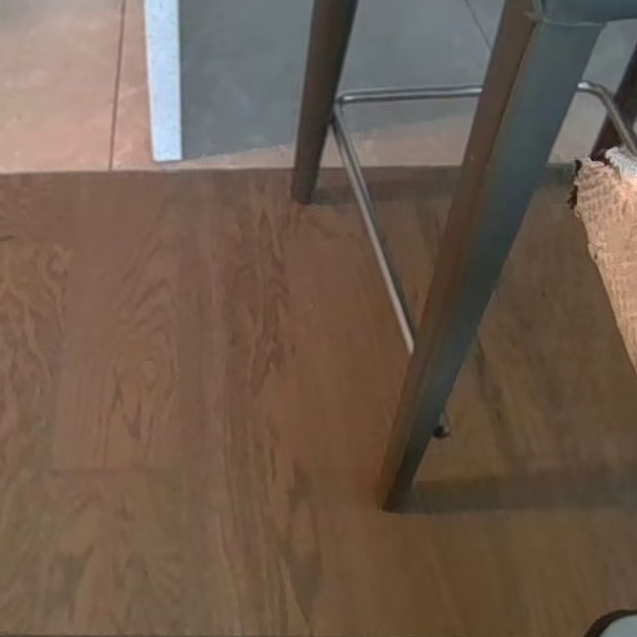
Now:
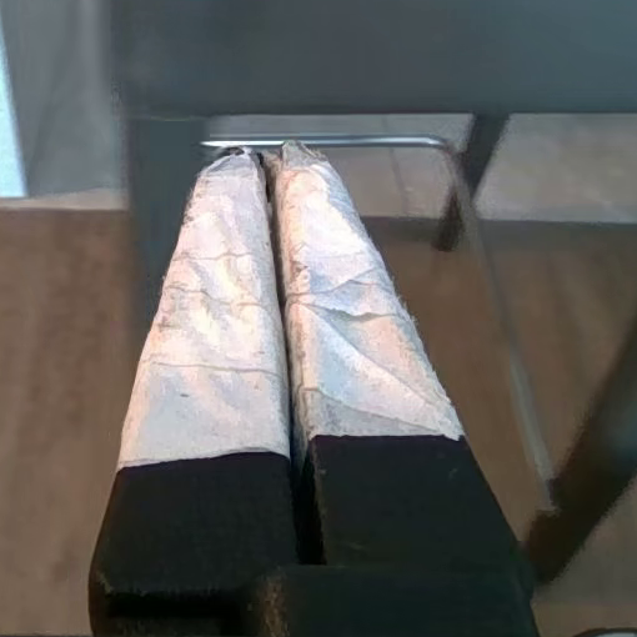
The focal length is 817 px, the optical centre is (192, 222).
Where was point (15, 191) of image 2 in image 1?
[173, 154]
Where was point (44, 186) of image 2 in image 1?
[196, 149]
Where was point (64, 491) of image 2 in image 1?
[283, 423]
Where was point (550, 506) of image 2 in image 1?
out of view
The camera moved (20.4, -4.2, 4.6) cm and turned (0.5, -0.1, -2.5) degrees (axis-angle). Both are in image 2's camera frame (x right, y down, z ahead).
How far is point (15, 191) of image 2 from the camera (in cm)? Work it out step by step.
In image 1: (173, 154)
Lens distortion: small
Without the rotation = (173, 154) rotated by (-0.5, 0.1, 2.5) degrees = (177, 160)
Shift in x = 177 − 15 = 162 px
Pixels from centre = 177 − 192 = -15 px
Depth = (focal length × move right − pixels from centre × move ahead) / shift = (817 × 20.4 − (-15) × 4.6) / 162 = (16666.8 − (-69)) / 162 = 16735.8 / 162 = 103.3 cm
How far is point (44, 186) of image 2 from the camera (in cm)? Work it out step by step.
In image 1: (196, 149)
Lens distortion: small
Without the rotation = (196, 149) rotated by (-0.5, 0.1, 2.5) degrees = (200, 156)
Shift in x = 200 − 44 = 156 px
Pixels from centre = 200 − 192 = 8 px
Depth = (focal length × move right − pixels from centre × move ahead) / shift = (817 × 20.4 − 8 × 4.6) / 156 = (16666.8 − 36.8) / 156 = 16630 / 156 = 106.6 cm
